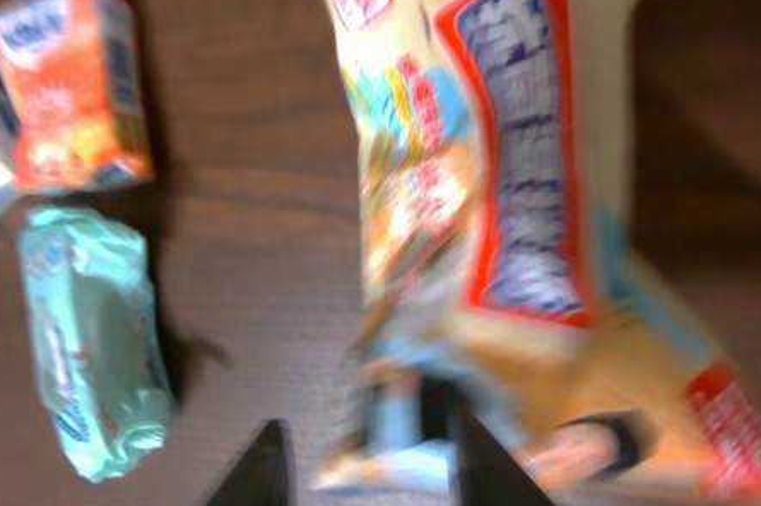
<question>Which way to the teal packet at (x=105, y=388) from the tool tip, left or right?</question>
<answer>left</answer>
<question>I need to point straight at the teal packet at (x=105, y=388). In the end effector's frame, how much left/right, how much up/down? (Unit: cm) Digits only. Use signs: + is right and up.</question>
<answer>[-10, -7]</answer>
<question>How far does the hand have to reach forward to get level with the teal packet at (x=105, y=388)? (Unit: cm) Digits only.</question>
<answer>10</answer>
